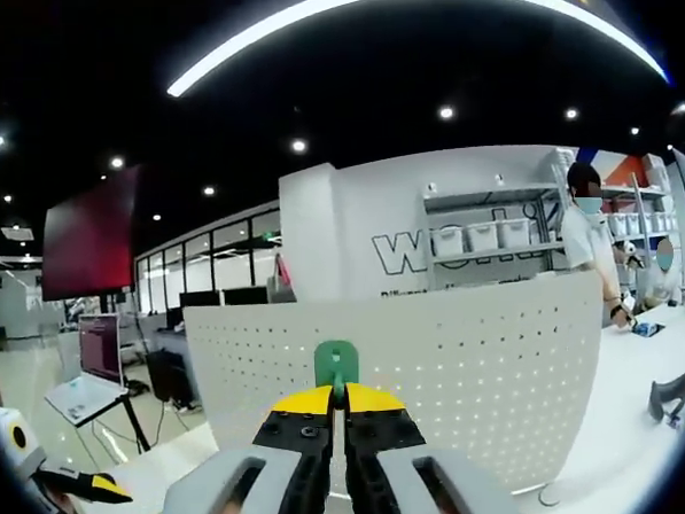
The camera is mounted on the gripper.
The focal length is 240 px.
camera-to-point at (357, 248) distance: 2.82 metres
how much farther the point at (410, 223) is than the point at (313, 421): 2.57 metres
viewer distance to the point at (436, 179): 2.59 metres
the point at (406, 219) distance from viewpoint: 2.66 metres
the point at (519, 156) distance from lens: 2.27 metres
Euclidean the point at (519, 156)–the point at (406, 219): 1.77 metres
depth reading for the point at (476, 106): 2.13 metres
